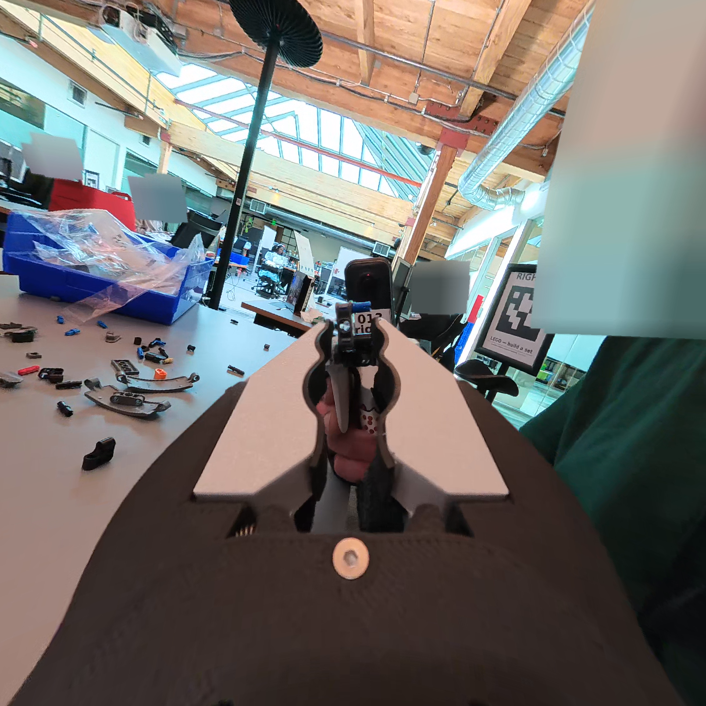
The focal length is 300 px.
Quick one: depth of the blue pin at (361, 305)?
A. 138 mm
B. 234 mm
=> A
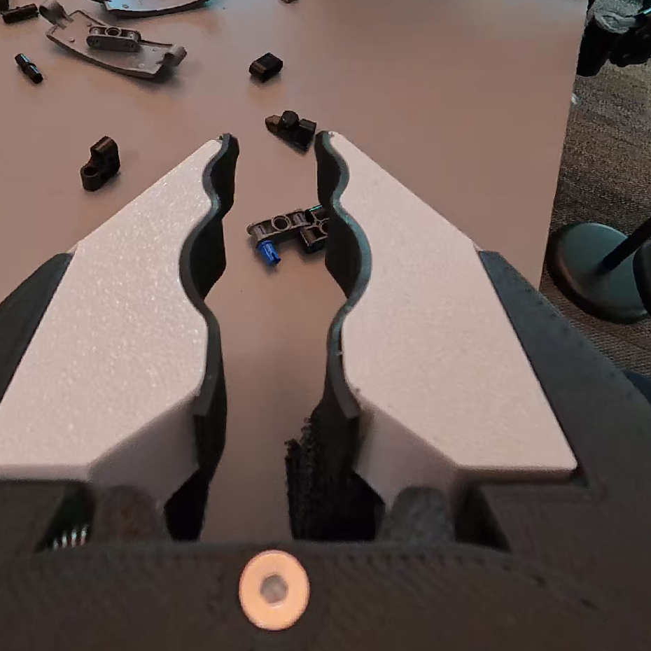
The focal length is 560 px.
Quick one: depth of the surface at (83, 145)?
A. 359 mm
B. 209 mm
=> B
